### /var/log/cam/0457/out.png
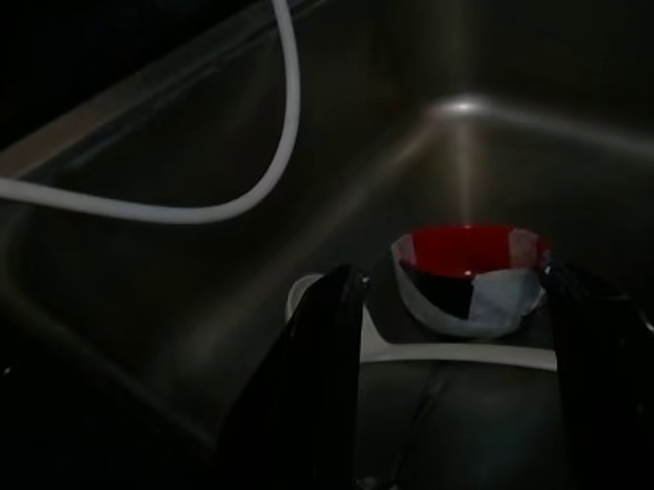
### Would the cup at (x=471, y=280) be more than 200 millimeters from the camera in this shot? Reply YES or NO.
YES

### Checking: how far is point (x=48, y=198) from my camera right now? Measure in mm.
362 millimeters

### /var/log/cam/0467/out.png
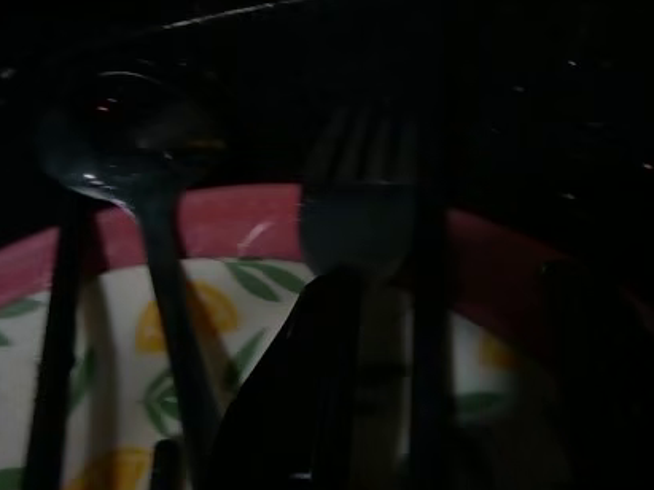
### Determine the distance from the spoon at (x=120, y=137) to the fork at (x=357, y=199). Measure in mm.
64 millimeters

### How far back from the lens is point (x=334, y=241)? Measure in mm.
122 millimeters

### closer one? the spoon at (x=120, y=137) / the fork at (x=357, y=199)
the fork

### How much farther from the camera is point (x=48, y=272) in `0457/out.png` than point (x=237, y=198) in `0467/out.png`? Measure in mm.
215 millimeters

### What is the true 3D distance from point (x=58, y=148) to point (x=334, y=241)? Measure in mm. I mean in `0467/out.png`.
74 millimeters

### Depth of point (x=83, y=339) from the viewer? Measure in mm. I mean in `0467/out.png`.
136 millimeters

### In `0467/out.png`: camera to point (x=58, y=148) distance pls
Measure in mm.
153 millimeters

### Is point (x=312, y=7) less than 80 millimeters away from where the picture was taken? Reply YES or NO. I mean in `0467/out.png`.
NO

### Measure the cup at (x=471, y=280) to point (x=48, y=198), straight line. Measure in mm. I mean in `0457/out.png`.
261 millimeters

